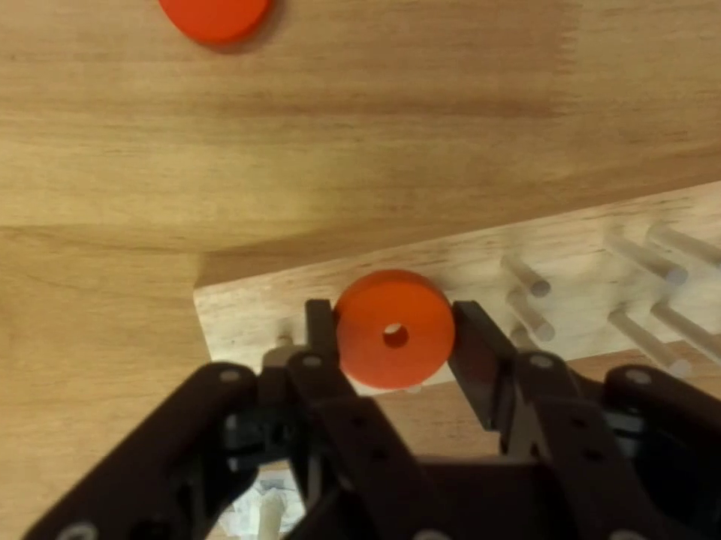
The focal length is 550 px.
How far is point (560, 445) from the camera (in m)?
0.090
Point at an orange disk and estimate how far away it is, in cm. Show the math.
Position in the image: (394, 312)
Opposite edges: (391, 270), (400, 388)
Size in pixels = √((400 - 391)² + (388 - 270)²) = 118 px
Physical size ≈ 3.3 cm
Depth = focal length · physical size / size in pixels = 550 · 3.3 / 118 = 15.4 cm
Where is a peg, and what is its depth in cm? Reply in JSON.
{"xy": [707, 343], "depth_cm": 16.4}
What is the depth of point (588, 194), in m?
0.186
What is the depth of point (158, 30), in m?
0.173
